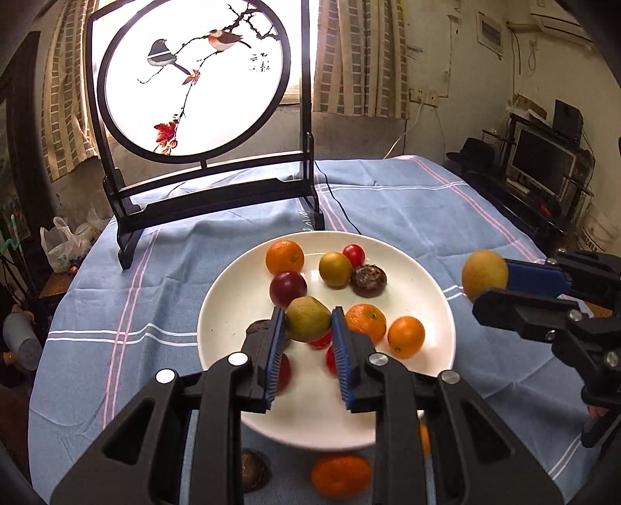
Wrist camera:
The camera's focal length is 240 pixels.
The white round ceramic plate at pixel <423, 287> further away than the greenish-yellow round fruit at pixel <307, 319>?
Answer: yes
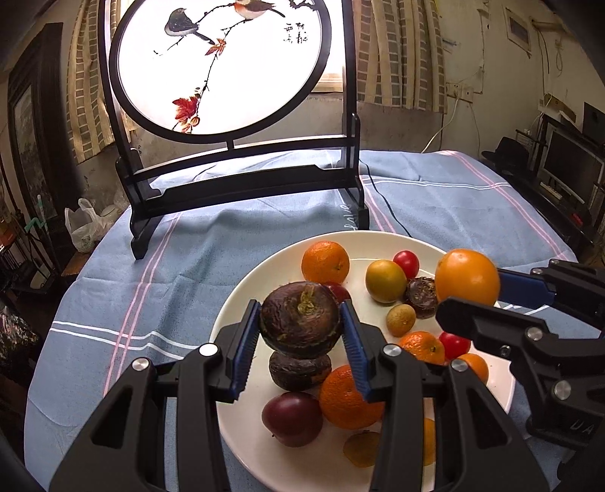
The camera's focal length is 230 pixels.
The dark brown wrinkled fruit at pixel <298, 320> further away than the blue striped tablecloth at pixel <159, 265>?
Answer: no
